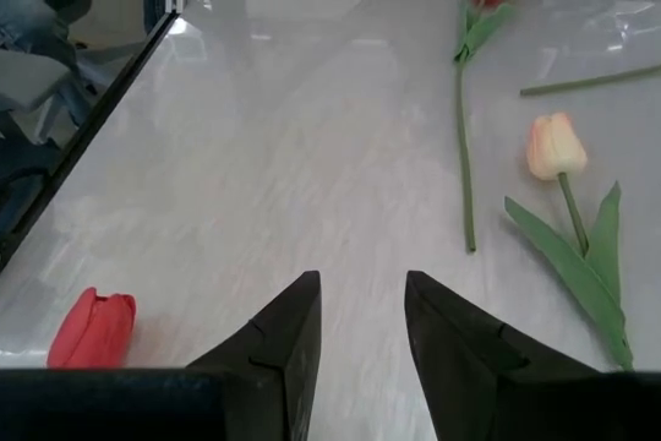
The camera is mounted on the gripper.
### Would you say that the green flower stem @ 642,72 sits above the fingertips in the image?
Yes.

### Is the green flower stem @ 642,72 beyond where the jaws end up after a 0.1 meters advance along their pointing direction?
yes

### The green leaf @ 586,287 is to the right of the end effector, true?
yes

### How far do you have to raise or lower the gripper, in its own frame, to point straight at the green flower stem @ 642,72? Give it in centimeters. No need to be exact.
For the arm to point straight at the green flower stem @ 642,72, its up/down shift in gripper coordinates is 6 centimeters up.

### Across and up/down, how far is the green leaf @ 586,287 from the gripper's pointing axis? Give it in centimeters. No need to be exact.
The in-plane displacement from the gripper axis to the green leaf @ 586,287 amounts to 13 centimeters to the right and 5 centimeters down.

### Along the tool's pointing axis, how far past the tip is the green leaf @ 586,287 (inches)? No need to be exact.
Along the tool axis, the green leaf @ 586,287 sits beyond the tool tip by 4 inches.

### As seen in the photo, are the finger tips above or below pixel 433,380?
In the photo, the finger tips are above pixel 433,380.

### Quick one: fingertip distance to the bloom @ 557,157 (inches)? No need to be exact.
The straight-line distance between the gripper tips and the bloom @ 557,157 is 8 inches.

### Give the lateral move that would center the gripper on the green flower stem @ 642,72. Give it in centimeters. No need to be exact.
The side offset from the fingertips to the green flower stem @ 642,72 works out to 25 centimeters to the right.

